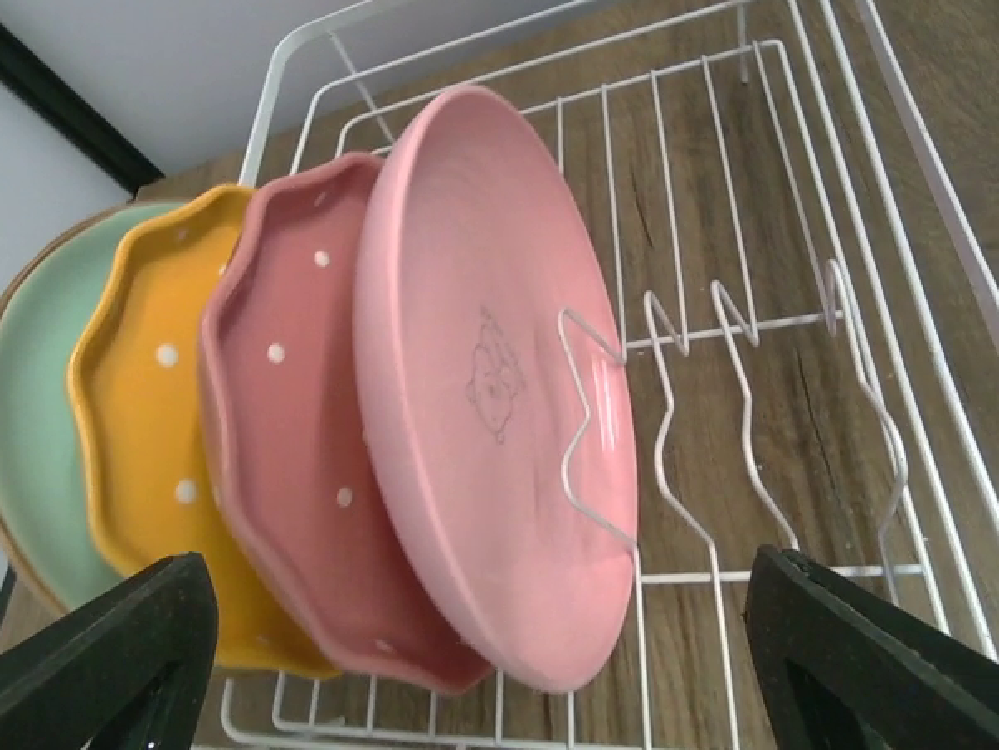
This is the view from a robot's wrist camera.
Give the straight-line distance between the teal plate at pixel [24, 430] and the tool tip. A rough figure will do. 18 centimeters
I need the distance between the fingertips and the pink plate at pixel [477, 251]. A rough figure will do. 16 centimeters
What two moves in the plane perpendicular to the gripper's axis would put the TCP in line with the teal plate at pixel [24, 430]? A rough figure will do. left by 14 centimeters / down by 4 centimeters
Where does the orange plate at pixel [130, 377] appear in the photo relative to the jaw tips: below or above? above
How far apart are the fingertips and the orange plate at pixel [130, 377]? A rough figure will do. 17 centimeters
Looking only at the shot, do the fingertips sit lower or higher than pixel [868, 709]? higher
